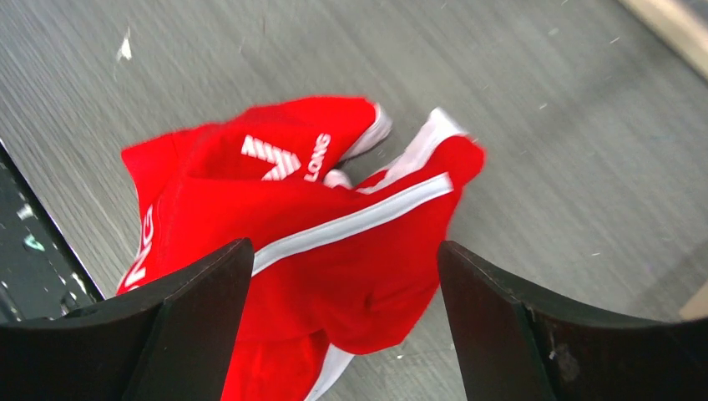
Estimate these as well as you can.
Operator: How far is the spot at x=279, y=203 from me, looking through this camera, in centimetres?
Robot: ~15.7 centimetres
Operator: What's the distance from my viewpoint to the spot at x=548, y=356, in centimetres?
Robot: ~6.8 centimetres
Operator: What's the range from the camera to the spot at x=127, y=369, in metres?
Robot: ~0.067 metres
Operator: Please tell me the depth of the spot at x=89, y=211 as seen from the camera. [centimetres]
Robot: ~23.0 centimetres
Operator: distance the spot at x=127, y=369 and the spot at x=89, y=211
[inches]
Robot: ~8.2 inches
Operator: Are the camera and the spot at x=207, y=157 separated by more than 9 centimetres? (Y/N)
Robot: Y
